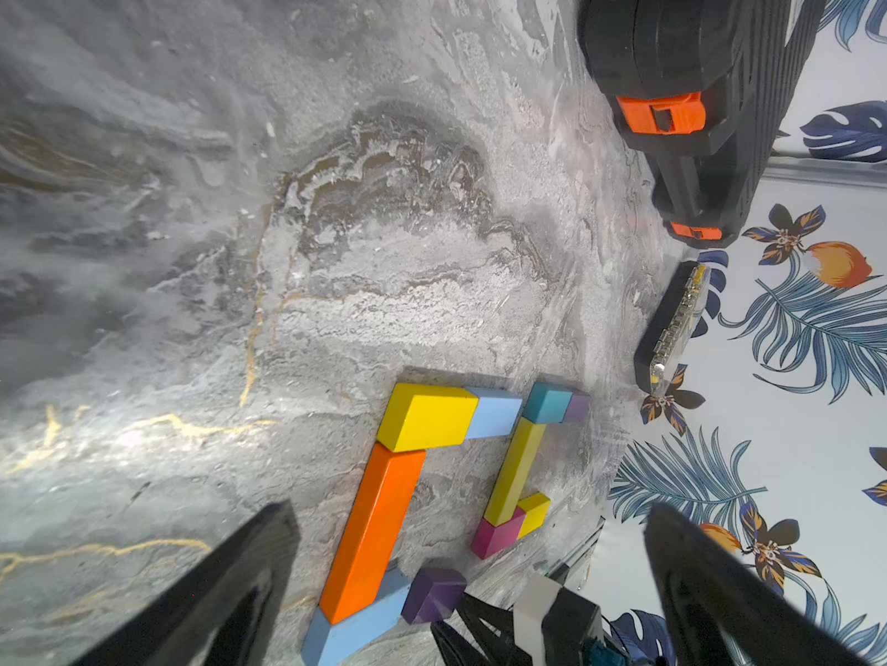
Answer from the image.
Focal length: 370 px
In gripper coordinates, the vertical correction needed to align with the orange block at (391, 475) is 3 inches down.
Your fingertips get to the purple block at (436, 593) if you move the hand 1 inch left, 8 inches down and 4 inches forward.
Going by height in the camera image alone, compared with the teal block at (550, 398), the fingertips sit lower.
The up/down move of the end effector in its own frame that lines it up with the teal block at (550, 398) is 5 inches down.
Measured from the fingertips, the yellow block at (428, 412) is 4 inches away.
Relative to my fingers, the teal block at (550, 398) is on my right.
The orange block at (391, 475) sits 4 inches from the gripper's fingertips.
